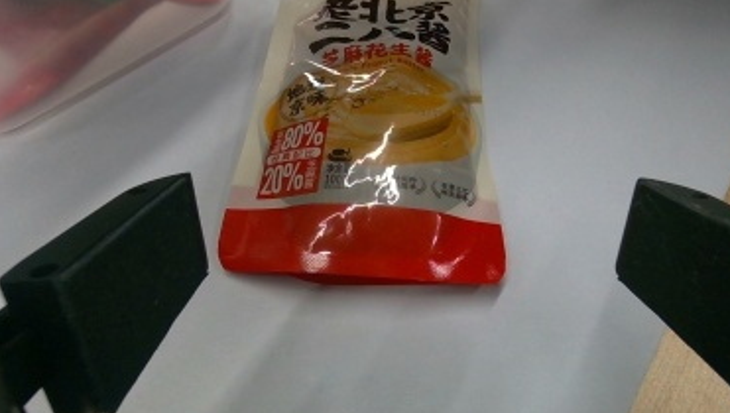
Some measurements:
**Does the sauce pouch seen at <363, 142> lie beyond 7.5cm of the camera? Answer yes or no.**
Yes

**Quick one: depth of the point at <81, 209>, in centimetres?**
15.2cm, roughly.

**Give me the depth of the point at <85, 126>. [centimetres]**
About 17.2cm.

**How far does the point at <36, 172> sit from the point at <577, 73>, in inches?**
I'd say 8.7in.

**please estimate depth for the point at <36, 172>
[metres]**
Around 0.161m.

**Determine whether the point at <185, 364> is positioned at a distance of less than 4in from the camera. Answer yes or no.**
No

